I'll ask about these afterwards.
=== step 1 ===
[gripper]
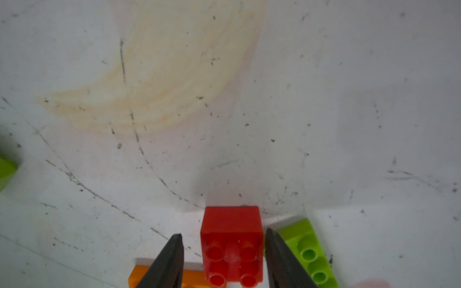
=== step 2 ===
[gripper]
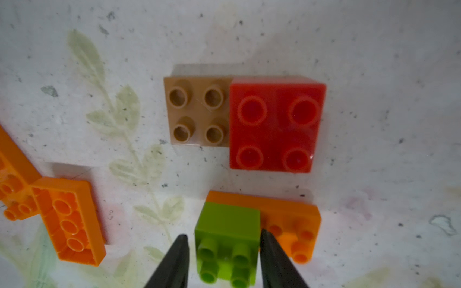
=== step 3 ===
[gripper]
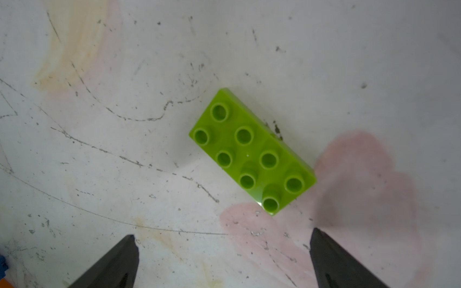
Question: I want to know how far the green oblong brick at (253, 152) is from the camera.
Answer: 9.3 centimeters

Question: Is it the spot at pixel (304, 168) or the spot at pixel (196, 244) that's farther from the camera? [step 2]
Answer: the spot at pixel (196, 244)

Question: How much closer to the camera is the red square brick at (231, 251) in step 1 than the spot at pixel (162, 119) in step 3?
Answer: 2.4 centimeters

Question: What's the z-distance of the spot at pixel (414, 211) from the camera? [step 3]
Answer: 9.2 centimeters

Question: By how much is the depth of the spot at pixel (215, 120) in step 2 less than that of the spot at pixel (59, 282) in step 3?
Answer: 14.0 centimeters

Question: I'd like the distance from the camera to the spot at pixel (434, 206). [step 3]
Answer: 8.9 centimeters

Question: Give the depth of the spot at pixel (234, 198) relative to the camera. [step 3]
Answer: 11.7 centimeters

